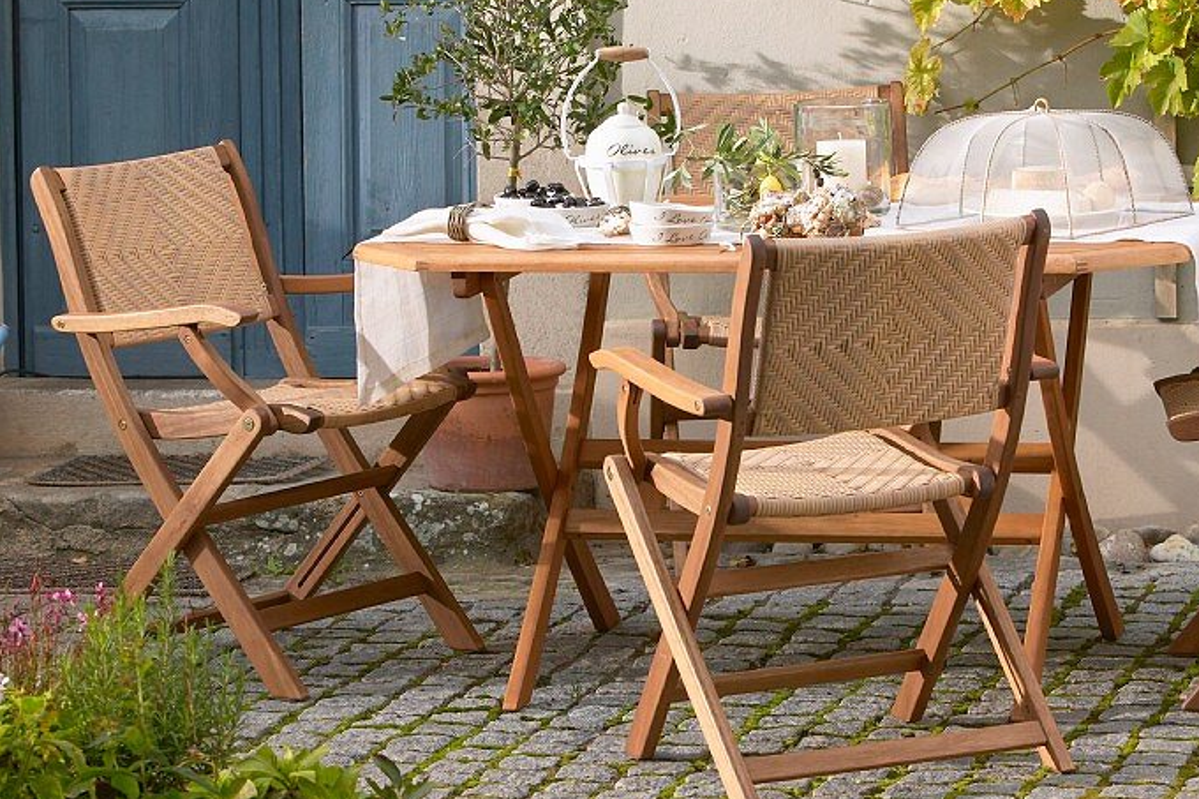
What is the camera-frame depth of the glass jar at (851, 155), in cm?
934.8
